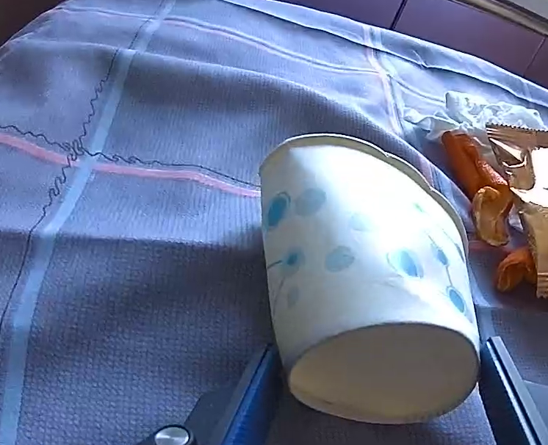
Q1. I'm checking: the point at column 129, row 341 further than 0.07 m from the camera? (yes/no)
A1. Yes.

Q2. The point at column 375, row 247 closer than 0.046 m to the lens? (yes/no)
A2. No.

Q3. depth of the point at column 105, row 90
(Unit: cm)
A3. 20.7 cm.

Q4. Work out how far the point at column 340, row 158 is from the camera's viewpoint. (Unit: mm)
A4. 143 mm.

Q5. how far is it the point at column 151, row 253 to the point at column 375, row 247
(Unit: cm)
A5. 7.5 cm.

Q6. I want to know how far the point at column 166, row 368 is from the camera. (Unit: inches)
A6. 5.0 in.

